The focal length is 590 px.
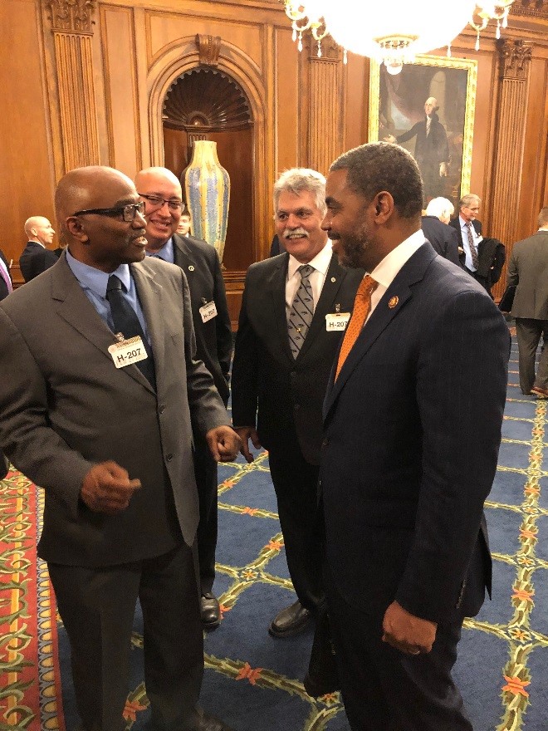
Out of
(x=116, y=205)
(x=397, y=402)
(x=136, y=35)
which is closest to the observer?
(x=397, y=402)

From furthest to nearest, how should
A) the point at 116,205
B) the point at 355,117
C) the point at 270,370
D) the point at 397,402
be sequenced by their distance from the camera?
the point at 355,117
the point at 270,370
the point at 116,205
the point at 397,402

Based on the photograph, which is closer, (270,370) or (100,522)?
(100,522)

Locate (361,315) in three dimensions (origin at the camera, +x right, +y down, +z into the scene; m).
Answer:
(0.22, -0.13, 1.51)

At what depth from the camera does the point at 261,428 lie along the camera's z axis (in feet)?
7.80

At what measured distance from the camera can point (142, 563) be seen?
172cm

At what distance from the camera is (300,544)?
239 cm

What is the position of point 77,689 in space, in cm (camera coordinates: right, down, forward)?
(-56, 93, 169)

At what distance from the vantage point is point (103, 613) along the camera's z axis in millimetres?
1608

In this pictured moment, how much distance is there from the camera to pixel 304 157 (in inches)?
333

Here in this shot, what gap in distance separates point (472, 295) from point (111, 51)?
7.39m

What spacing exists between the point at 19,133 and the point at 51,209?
916mm

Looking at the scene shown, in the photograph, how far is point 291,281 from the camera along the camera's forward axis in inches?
91.0

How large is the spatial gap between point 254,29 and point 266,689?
26.5ft

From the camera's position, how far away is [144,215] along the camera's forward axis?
231 cm

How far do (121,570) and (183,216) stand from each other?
481 cm

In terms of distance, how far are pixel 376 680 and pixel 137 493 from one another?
80cm

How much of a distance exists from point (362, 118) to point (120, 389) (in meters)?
8.39

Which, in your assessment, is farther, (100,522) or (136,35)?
(136,35)

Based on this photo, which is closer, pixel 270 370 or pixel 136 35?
pixel 270 370

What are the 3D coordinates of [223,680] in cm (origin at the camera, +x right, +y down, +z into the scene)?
(-19, 118, 220)

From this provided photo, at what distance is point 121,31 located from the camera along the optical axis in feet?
23.5

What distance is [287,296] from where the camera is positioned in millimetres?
2303
